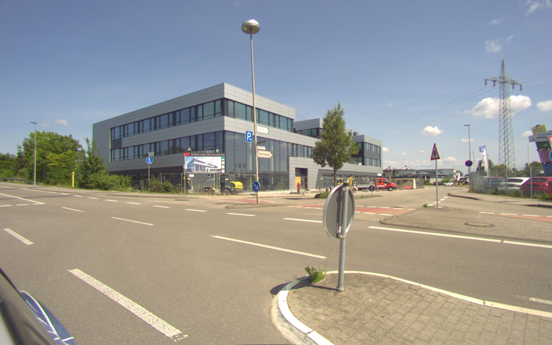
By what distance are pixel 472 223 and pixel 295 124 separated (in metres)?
56.8

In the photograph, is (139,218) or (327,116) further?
(327,116)

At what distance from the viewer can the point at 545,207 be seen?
45.1ft

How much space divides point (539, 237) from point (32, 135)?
58697mm

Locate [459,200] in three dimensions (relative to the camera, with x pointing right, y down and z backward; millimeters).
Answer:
(11862, 1807, -18154)

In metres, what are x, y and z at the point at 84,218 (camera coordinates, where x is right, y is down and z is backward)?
(-7.15, 1.74, -10.93)

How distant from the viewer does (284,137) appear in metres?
49.7

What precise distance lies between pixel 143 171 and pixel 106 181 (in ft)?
80.3

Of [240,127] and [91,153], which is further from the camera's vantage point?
[240,127]

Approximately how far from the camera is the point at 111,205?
16.7m

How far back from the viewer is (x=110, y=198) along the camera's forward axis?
73.8ft

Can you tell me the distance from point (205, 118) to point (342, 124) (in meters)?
25.0

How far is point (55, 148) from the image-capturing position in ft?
128

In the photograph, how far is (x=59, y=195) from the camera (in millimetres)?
26047

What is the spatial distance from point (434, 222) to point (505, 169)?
16335mm

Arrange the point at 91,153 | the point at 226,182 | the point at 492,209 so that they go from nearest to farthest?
the point at 492,209 < the point at 226,182 < the point at 91,153

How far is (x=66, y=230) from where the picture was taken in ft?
26.9

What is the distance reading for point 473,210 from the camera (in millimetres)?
11912

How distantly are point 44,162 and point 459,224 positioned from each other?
49995 millimetres

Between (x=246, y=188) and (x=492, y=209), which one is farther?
(x=246, y=188)

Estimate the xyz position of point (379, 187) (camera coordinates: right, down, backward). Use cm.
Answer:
(1747, 254, -4636)

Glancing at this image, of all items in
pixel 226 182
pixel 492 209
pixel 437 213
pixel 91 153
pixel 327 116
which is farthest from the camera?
pixel 91 153

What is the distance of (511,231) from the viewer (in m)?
7.20
